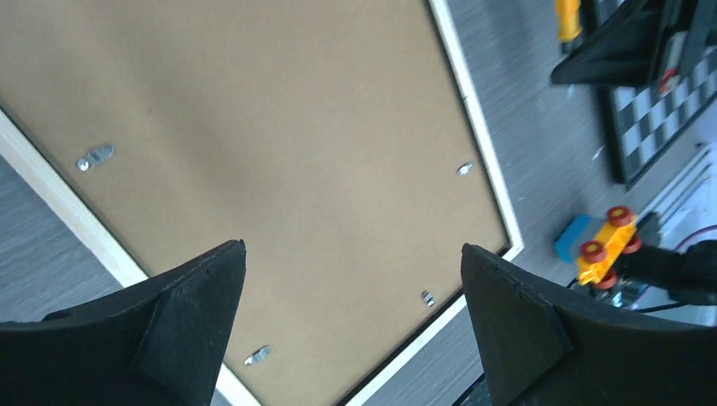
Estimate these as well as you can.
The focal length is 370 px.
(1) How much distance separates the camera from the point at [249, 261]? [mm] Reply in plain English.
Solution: Along the camera's viewing axis, the point at [249, 261] is 287 millimetres out.
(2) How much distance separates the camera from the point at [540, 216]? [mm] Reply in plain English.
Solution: Along the camera's viewing axis, the point at [540, 216] is 471 millimetres out.
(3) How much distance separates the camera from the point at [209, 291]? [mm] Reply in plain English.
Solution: Along the camera's viewing axis, the point at [209, 291] is 113 millimetres out.
